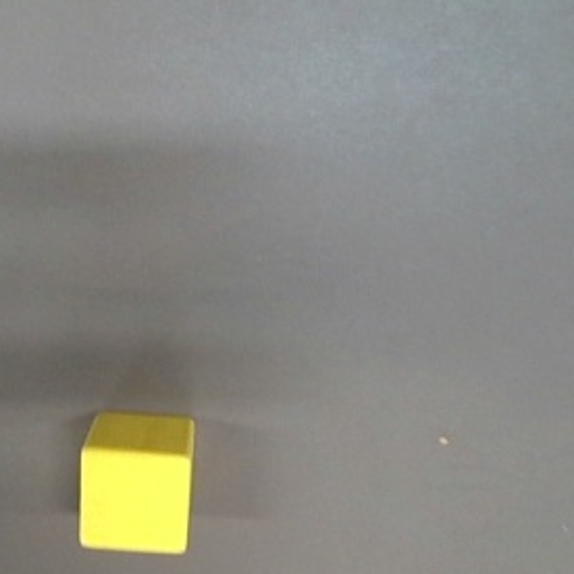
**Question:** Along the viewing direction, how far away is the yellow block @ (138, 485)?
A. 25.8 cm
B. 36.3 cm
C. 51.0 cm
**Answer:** B

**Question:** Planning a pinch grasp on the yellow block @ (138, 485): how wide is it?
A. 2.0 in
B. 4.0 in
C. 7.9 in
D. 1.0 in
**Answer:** A

